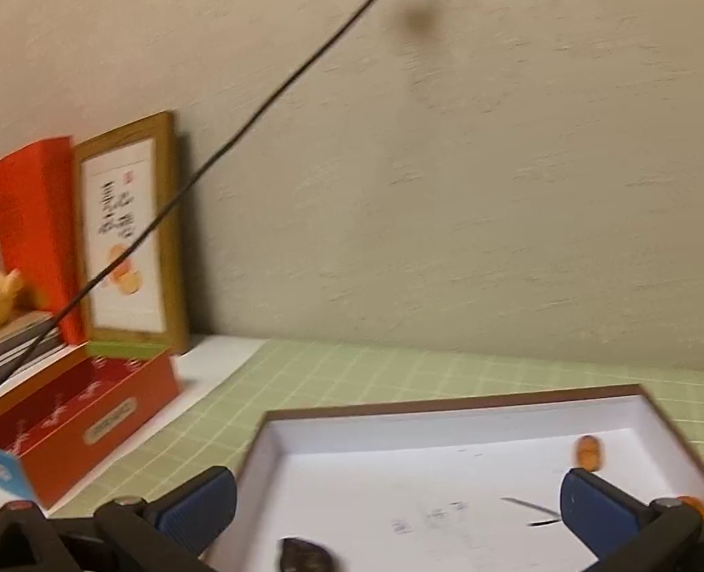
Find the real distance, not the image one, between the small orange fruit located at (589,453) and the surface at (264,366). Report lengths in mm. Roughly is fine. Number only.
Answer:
390
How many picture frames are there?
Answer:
Just one
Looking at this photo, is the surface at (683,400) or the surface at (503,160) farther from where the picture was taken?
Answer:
surface at (503,160)
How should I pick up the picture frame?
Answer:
Hold it firmly by both side edges and avoid pressing on the front.
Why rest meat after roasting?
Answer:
To help keep it juicy
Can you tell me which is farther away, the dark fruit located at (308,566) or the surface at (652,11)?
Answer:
surface at (652,11)
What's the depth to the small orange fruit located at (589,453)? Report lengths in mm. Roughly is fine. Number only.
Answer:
334
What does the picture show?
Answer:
A gripper faces a white tray holding a few small items on a green checked cloth, with an open box and a framed print to the left, against a plain wall.
